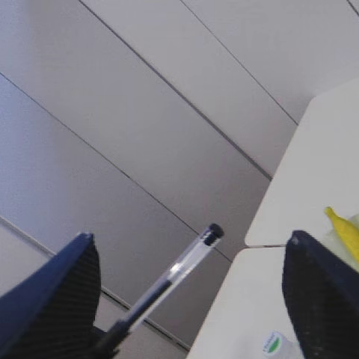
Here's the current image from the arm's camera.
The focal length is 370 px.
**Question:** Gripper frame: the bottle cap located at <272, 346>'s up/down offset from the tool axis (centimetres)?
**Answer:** down 30.8 centimeters

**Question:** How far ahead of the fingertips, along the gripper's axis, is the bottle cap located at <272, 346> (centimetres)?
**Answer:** approximately 21.2 centimeters

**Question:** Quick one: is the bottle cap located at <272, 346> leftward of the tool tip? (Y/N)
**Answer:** N

